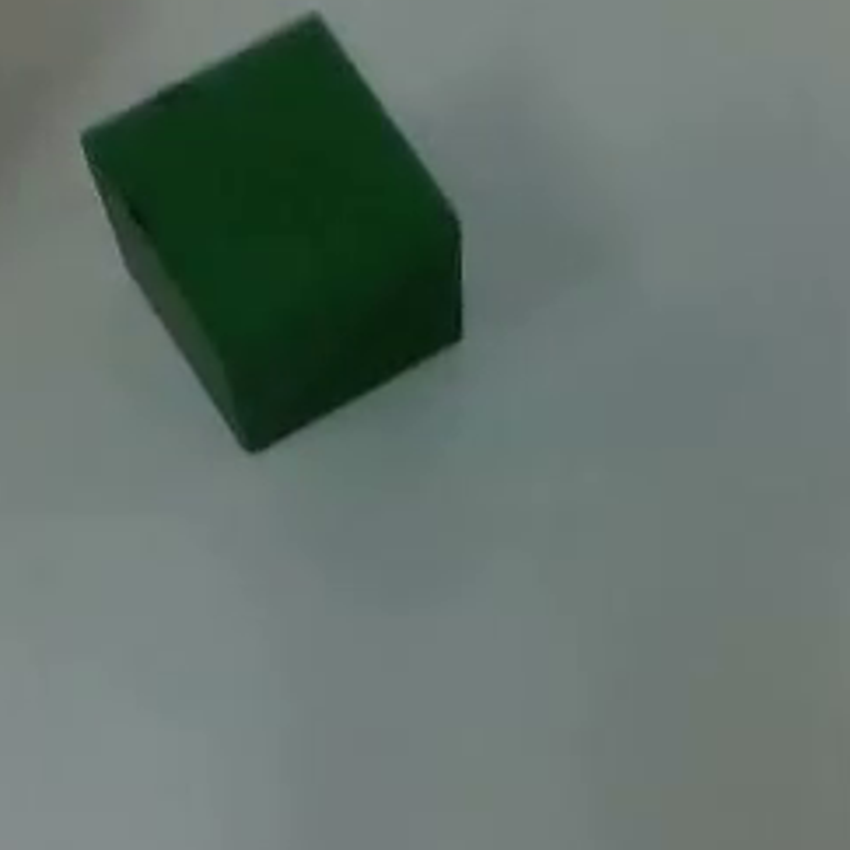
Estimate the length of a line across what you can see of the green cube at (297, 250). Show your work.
True span: about 6.4 cm
Edges: (197, 76), (374, 385)
Span in pixels = sqrt((374 - 197)^2 + (385 - 76)^2) = 356 px
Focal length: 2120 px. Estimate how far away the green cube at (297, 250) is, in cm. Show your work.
Depth = focal length * true span / span in pixels = 2120 * 6.4 / 356 = 38.1 cm
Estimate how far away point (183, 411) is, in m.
0.408
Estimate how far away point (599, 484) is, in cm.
40.2
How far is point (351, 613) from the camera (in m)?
0.395
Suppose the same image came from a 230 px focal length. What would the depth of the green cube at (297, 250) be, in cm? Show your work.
Depth = focal length * true span / span in pixels = 230 * 6.4 / 356 = 4.1 cm
